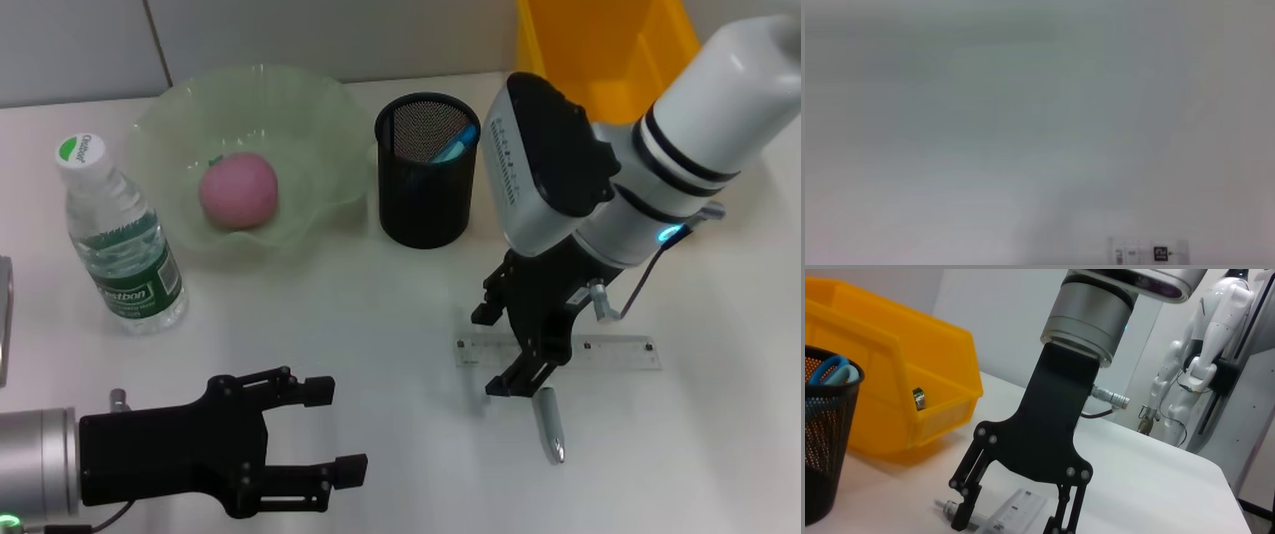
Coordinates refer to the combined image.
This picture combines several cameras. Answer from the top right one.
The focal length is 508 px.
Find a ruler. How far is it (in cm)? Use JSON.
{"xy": [1149, 254], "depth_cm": 20.6}
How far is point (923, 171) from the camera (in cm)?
21.9
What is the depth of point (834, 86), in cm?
23.5
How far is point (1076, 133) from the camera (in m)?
0.226
